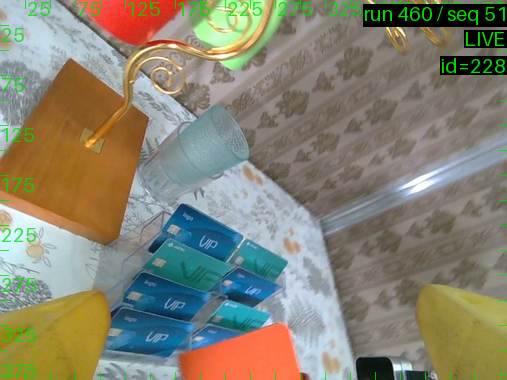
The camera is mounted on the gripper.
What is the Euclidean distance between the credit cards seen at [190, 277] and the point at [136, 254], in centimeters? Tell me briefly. About 6.1 cm, straight-line.
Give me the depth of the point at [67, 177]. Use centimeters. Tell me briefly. Approximately 30.5 cm.
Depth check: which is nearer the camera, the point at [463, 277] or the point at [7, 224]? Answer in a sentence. It looks like the point at [7, 224] is nearer.
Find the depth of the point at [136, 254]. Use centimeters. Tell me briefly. Roughly 27.5 cm from the viewpoint.
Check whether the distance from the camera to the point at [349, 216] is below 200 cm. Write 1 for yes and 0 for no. 1
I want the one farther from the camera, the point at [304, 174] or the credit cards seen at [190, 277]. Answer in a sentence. The point at [304, 174] is more distant.
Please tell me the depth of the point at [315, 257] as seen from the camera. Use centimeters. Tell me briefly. Somewhere near 78.0 cm.
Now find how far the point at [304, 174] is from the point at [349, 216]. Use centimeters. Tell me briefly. About 22.4 cm.
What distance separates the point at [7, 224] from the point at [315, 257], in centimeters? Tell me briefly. ~64.9 cm
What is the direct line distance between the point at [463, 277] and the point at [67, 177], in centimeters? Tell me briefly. About 76.9 cm apart.
